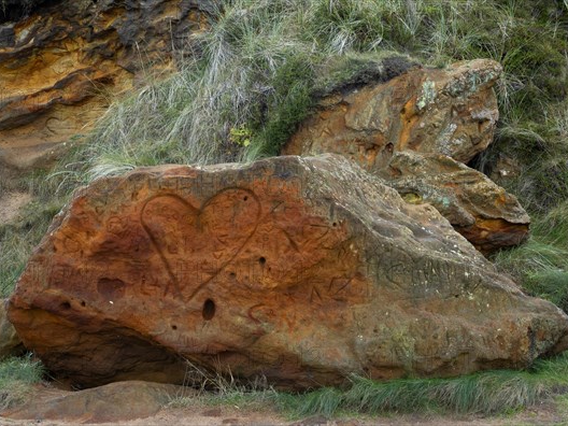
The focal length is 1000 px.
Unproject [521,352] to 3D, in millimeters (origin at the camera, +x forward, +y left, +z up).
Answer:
(5890, -1392, -817)

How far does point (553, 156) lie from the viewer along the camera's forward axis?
29.4 ft

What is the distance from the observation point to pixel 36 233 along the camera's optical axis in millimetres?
9885

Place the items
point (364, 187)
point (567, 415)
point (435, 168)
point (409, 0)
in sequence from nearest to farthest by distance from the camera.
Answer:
point (567, 415), point (364, 187), point (435, 168), point (409, 0)

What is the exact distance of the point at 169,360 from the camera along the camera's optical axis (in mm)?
6405

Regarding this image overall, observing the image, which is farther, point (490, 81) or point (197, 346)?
point (490, 81)

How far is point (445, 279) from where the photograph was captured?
5975 mm

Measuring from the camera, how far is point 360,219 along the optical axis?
19.3ft

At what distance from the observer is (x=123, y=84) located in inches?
457

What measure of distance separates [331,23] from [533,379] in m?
5.18

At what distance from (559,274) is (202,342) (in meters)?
2.80

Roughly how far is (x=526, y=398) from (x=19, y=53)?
8.07 m

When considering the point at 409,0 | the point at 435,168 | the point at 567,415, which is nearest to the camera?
the point at 567,415

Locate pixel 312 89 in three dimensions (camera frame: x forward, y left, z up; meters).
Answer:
(9.03, -0.26, 1.11)

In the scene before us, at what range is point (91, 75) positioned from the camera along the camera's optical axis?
11.6 metres

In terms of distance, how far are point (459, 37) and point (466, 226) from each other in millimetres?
3034

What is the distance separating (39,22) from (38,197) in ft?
7.39

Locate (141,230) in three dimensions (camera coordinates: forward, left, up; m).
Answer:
(6.01, 0.85, -0.11)

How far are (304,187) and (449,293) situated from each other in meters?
1.07

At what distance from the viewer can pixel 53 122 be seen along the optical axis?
38.3ft

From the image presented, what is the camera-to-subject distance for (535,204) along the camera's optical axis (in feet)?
28.7

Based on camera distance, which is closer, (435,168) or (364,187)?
(364,187)

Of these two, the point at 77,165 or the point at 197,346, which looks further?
the point at 77,165
